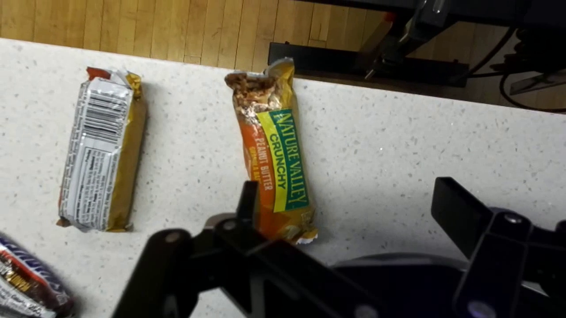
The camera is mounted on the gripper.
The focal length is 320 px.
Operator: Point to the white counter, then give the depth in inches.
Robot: <185, 141>, 9.4 inches
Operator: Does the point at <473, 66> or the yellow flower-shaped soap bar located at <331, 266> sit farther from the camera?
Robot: I can't spot any yellow flower-shaped soap bar.
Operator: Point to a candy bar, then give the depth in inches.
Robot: <26, 280>, 9.2 inches
